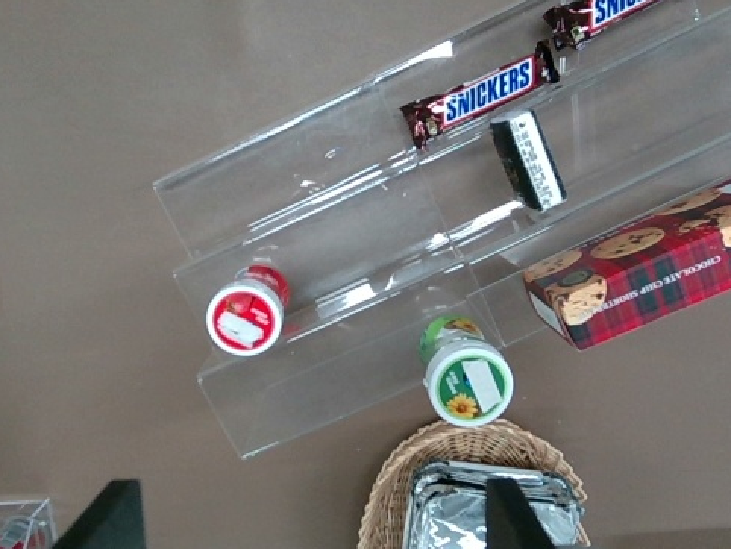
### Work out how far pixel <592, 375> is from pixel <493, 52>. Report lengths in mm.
My estimate is 329 mm.

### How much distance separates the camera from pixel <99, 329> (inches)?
Looks like 23.5 in.

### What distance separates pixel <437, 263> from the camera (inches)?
Roughly 21.8 in from the viewpoint.

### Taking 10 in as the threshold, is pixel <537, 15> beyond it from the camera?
yes

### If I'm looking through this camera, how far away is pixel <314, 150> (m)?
I'd say 0.555 m.

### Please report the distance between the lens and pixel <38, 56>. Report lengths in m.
About 0.542 m from the camera.

